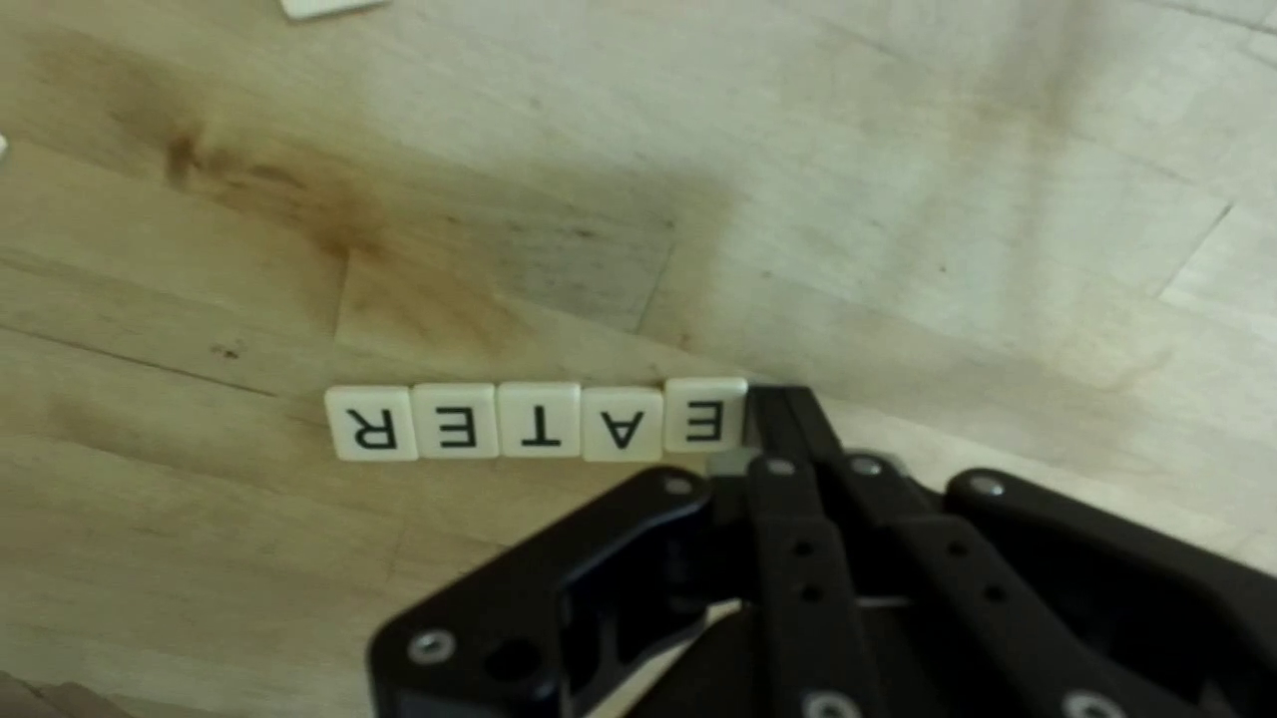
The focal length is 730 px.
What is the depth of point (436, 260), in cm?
15.0
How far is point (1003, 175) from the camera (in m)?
0.145
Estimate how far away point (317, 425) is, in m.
0.170
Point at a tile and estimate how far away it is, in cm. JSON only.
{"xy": [370, 410], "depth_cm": 16.3}
